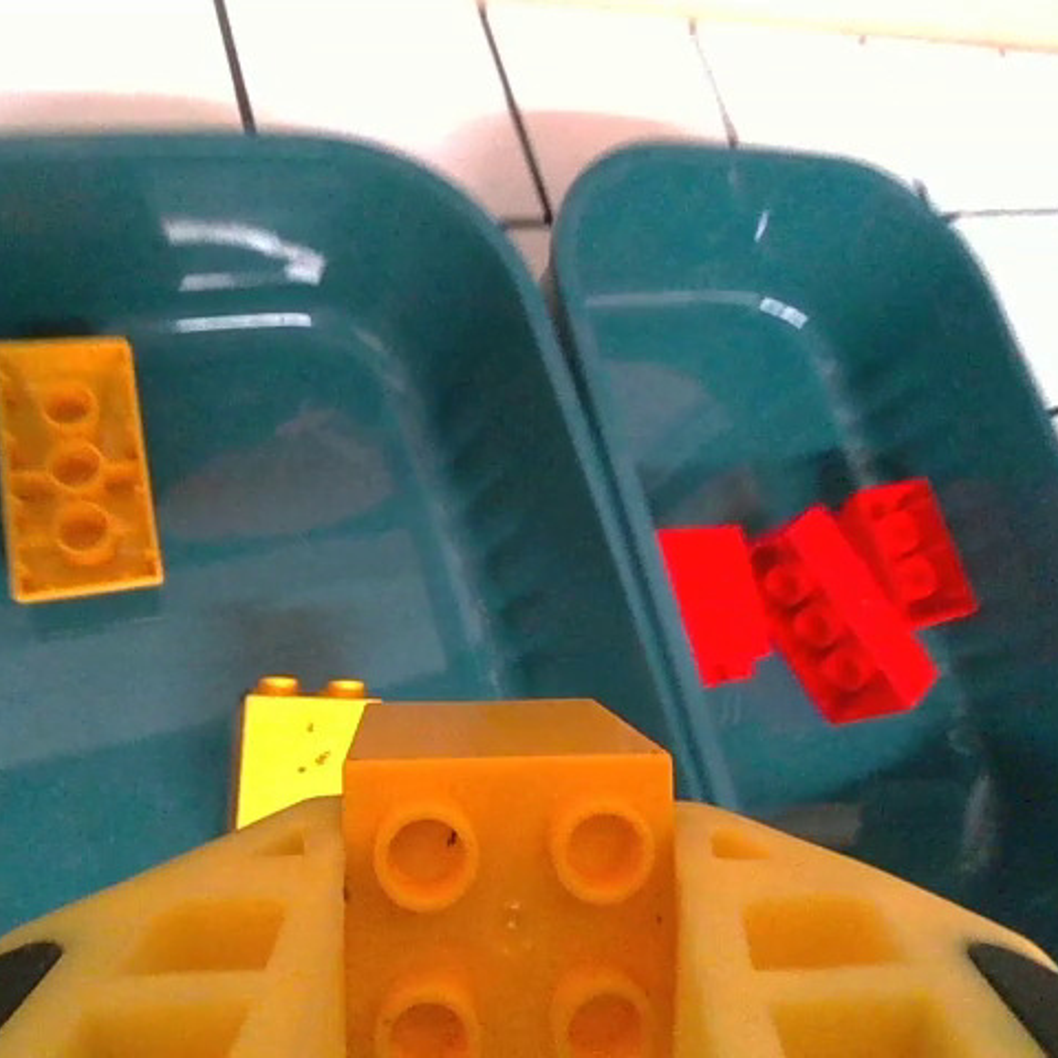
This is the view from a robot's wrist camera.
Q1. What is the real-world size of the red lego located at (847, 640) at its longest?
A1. about 6.5 centimeters

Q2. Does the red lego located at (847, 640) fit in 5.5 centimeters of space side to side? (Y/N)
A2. Y

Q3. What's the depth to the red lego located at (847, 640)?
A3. about 26.3 centimeters

